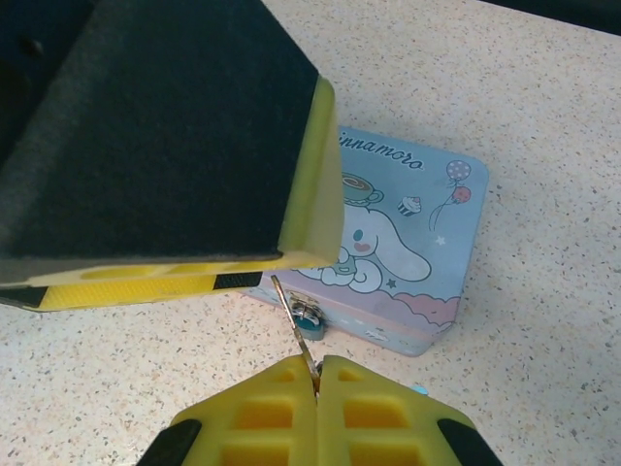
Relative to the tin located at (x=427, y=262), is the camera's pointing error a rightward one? no
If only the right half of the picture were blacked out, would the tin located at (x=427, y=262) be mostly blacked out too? yes
